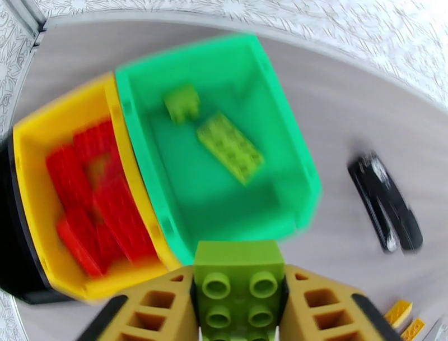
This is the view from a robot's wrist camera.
Reaching the lime green brick @ (x=182, y=102) means the fingers travel 1.7 inches to the left, 1.7 inches up and 6.0 inches forward.
In this image, the yellow lego @ (x=399, y=313) sits on the gripper's right.
Aiming the tool tip at the lime green lego @ (x=238, y=275) without moving forward requires 0.0 inches to the right and 0.9 inches up.
In the gripper's forward direction, the gap from the tips to the yellow lego @ (x=399, y=313) measures 1.8 inches.
For the arm to point straight at the yellow lego @ (x=399, y=313), its up/down shift in the gripper's own frame is 9.2 inches down.
